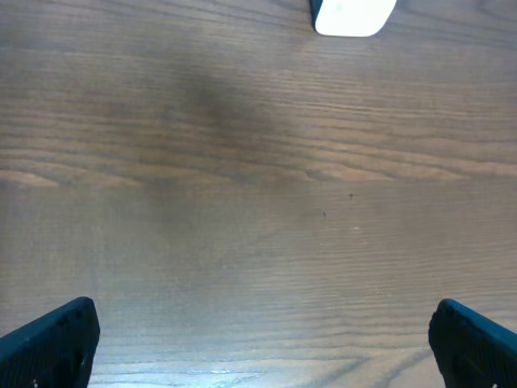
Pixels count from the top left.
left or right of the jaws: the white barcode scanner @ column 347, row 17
Right, judging by the image.
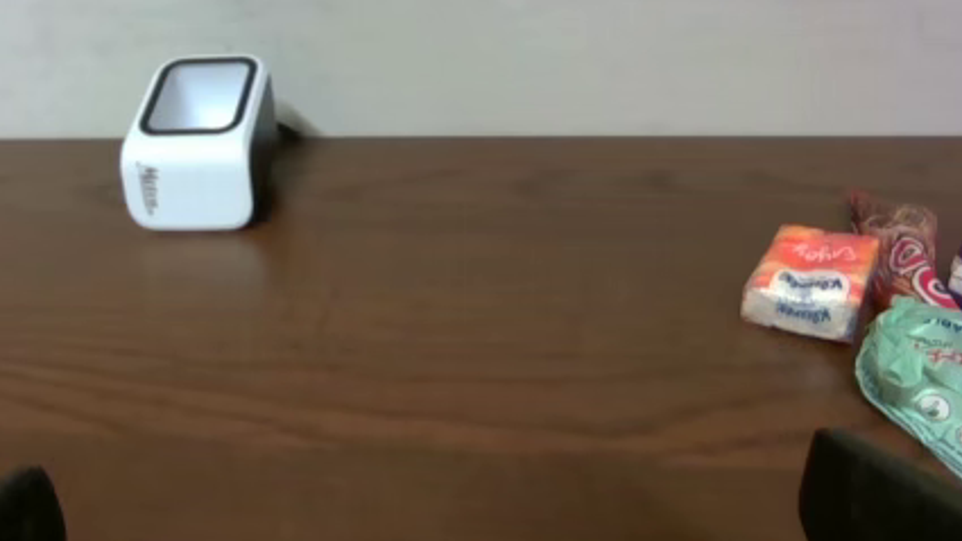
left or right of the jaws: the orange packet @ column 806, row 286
Right, judging by the image.
